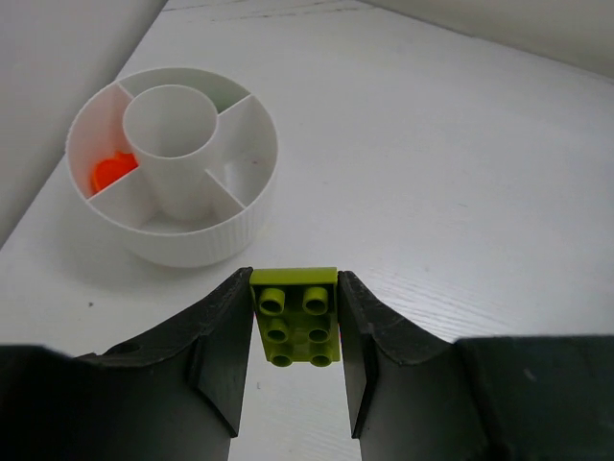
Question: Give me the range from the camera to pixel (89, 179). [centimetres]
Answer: roughly 27.8 centimeters

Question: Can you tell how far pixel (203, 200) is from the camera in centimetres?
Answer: roughly 29.1 centimeters

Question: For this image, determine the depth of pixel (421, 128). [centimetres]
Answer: roughly 43.3 centimeters

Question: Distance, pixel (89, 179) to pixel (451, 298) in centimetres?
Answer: roughly 32.4 centimeters

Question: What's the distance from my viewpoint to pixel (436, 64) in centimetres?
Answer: roughly 47.9 centimeters

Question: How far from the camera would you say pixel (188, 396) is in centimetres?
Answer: roughly 6.9 centimeters

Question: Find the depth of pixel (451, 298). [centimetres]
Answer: roughly 35.4 centimeters

